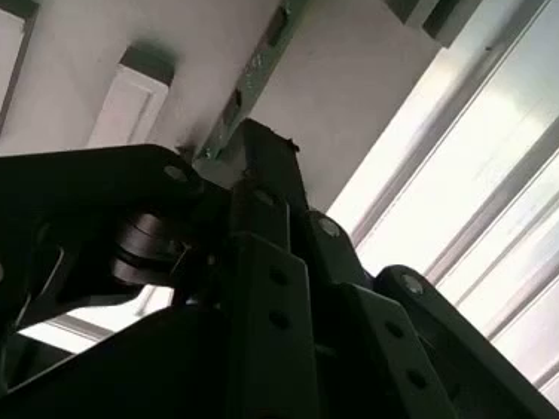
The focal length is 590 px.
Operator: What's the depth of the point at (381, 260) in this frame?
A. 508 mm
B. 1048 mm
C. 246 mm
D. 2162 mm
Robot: C
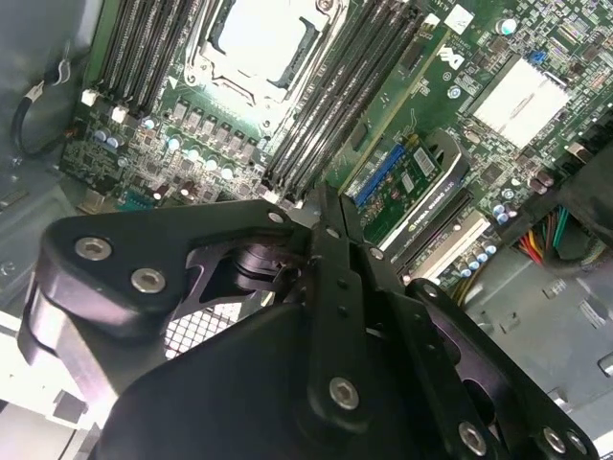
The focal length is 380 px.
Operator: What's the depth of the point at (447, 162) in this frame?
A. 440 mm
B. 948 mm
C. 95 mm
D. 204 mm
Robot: D
